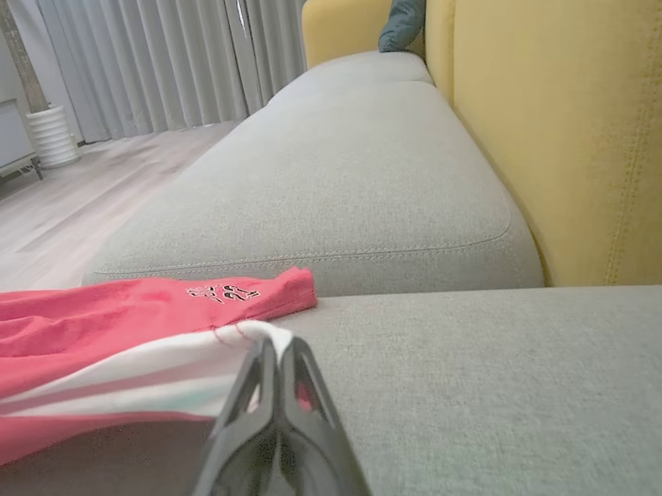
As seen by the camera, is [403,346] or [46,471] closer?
[46,471]

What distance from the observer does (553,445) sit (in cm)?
19.1

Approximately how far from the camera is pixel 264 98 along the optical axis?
369.7cm

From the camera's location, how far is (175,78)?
3.65m

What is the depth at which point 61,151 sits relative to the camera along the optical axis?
317.4 centimetres

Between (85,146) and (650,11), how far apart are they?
4.18 meters

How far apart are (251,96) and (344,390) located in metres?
3.72

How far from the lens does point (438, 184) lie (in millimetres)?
593

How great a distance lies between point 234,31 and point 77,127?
153.7cm

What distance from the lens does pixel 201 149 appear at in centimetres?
289.7

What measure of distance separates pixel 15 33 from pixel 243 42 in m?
1.53

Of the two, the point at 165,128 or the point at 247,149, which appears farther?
the point at 165,128

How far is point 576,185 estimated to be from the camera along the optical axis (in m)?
0.47

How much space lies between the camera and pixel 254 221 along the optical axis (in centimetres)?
56.6

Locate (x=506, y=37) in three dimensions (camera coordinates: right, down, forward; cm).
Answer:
(24.8, -29.9, 74.5)

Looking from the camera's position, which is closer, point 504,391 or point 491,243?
point 504,391

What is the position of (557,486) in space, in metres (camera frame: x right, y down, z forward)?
(0.085, 0.089, 0.173)

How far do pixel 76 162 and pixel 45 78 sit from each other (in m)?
0.77

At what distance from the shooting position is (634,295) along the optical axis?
1.009 feet

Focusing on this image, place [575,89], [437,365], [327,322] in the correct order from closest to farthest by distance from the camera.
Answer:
[437,365] < [327,322] < [575,89]

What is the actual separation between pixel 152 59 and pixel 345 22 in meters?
1.80

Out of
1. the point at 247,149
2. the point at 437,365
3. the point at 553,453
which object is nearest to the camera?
the point at 553,453

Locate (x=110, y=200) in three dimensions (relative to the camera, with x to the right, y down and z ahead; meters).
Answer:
(-1.055, -0.235, 2.173)
